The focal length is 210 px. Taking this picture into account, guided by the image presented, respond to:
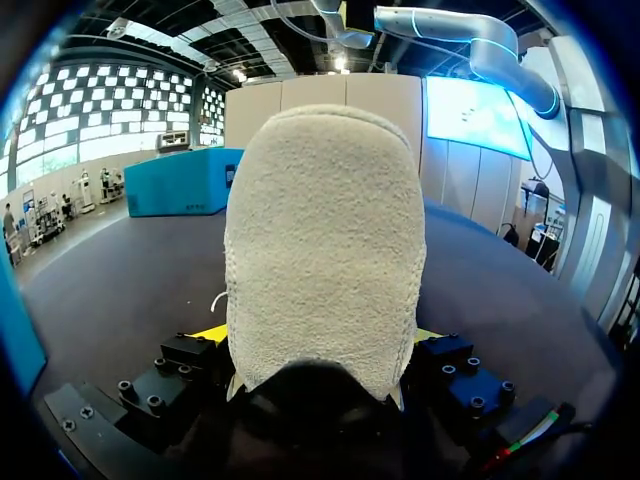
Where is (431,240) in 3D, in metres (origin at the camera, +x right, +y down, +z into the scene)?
(0.186, -0.007, 0.312)

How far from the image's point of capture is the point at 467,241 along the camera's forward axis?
31.6 centimetres

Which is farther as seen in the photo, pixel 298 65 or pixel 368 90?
pixel 298 65

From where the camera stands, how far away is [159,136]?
7.975ft

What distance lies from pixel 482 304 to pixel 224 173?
52.2 cm

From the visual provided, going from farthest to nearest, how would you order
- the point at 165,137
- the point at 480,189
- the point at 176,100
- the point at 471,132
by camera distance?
the point at 176,100 > the point at 165,137 > the point at 480,189 > the point at 471,132

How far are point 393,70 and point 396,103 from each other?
3.805 metres

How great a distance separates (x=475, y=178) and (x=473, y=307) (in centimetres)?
249.0

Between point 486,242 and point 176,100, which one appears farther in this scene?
point 176,100

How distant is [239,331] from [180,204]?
451mm

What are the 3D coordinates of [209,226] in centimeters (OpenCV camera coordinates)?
(-19.2, -3.3, 33.9)

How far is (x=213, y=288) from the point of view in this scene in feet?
0.592

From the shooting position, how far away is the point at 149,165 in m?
0.349

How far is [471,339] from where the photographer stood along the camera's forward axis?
0.122 m

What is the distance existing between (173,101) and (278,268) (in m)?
6.729

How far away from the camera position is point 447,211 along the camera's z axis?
525 millimetres

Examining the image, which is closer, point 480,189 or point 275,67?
point 480,189

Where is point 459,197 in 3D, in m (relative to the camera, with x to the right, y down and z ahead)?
(1.611, -0.542, 1.981)

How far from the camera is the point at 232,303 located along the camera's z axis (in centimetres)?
6.2

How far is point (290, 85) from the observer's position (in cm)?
193.7

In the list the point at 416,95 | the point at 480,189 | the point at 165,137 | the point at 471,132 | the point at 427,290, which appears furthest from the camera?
the point at 165,137

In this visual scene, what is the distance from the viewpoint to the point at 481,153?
1.699m
